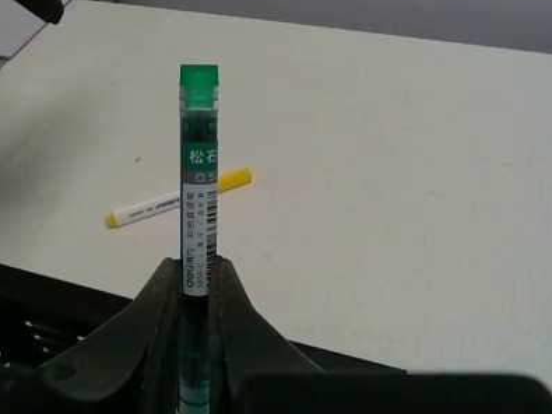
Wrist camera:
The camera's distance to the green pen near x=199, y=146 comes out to 0.134 meters.
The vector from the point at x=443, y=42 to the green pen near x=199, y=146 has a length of 0.524 meters.
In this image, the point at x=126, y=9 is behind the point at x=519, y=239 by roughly 0.229 meters.
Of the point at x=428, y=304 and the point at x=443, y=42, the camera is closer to the point at x=428, y=304.
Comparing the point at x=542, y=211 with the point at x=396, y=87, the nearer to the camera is the point at x=542, y=211.
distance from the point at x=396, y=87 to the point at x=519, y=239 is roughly 0.196 meters
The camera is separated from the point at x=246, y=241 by 0.415 meters.
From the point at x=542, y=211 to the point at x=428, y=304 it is 0.131 meters.
